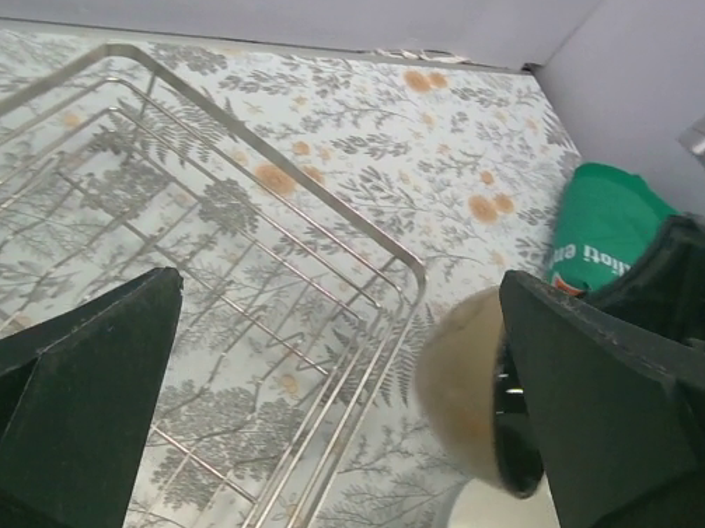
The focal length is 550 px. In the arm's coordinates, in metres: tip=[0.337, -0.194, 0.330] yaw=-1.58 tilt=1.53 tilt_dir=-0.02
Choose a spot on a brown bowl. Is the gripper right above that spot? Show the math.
Brown bowl: at (461, 387)
Where the gripper would land: (148, 488)
Error right in the image ≈ 0.104 m
Error up in the image ≈ 0.017 m
Image right, in the arm's axes = (cos(yaw), sin(yaw)) = (cos(-1.58), sin(-1.58)) = (-0.009, -1.000)
Image up, in the arm's axes = (-sin(yaw), cos(yaw)) = (1.000, -0.009)
Move = error right * image right + error up * image up = 0.104 * (-0.009, -1.000) + 0.017 * (1.000, -0.009) = (0.016, -0.104) m
Goal = tip + move = (0.337, -0.194) + (0.016, -0.104) = (0.353, -0.298) m
Distance to move = sqrt(0.016^2 + (-0.104)^2) = 0.105 m
Lined up (within 0.02 m)? 0.105 >= 0.02, so no
